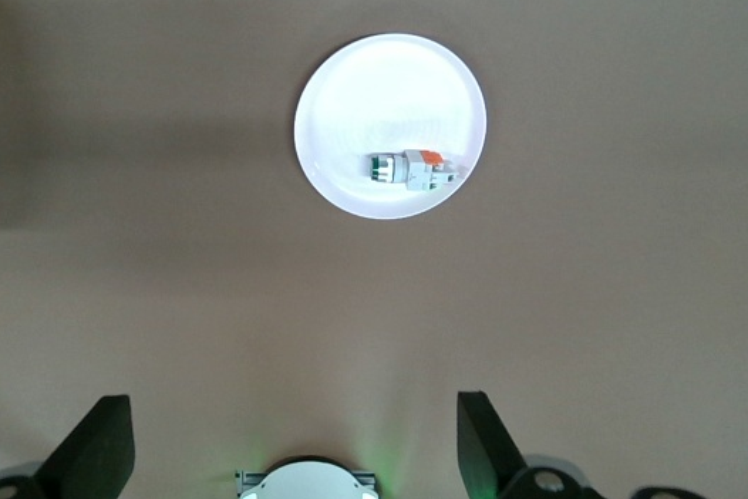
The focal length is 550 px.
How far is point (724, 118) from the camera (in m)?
0.553
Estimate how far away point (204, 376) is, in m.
0.662
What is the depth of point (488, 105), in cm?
53.9
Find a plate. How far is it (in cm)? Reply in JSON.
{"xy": [390, 93], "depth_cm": 52.4}
